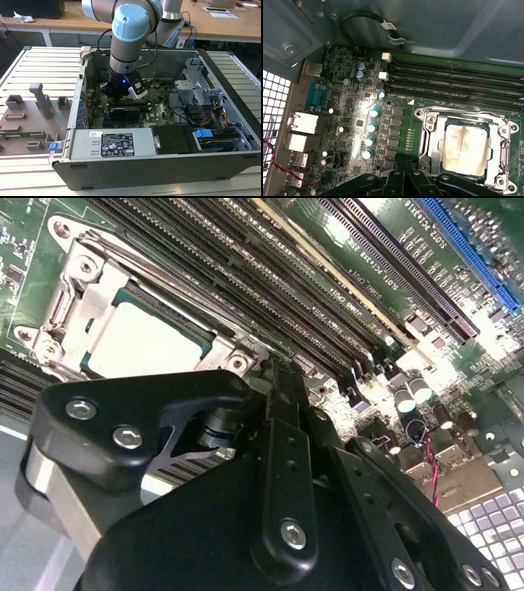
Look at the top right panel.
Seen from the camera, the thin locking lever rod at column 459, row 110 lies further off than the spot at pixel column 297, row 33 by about 5.2 cm.
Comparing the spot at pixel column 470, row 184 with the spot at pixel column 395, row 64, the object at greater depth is the spot at pixel column 395, row 64.
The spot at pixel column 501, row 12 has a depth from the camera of 10.4 cm.
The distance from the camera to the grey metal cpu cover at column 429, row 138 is 15.7 cm.
